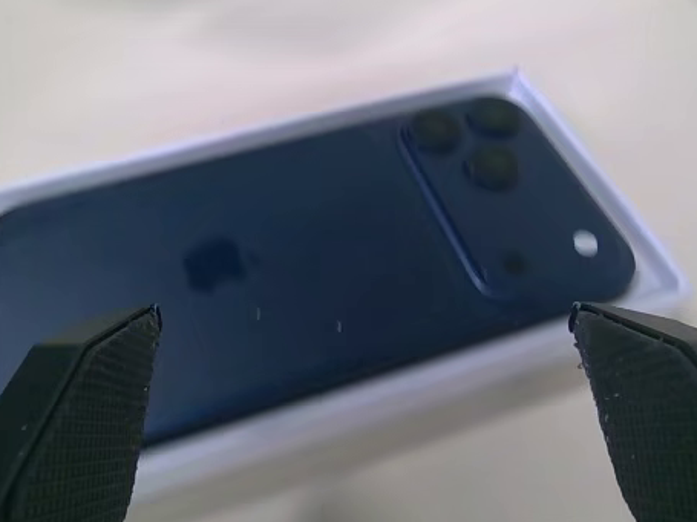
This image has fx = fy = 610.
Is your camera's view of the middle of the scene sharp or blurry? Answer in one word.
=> Blurry
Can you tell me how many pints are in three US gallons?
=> 24 pints
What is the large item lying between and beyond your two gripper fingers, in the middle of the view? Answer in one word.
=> Phone
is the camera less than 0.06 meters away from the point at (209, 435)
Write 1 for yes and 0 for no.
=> 0
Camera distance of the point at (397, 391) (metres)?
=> 0.138 meters
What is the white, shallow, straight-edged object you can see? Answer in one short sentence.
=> It is an open box or tray.
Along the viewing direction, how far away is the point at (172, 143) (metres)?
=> 0.184 meters
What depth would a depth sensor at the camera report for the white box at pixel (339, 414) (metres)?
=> 0.135 meters
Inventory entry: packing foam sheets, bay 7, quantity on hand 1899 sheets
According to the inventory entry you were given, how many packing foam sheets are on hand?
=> 1899 sheets
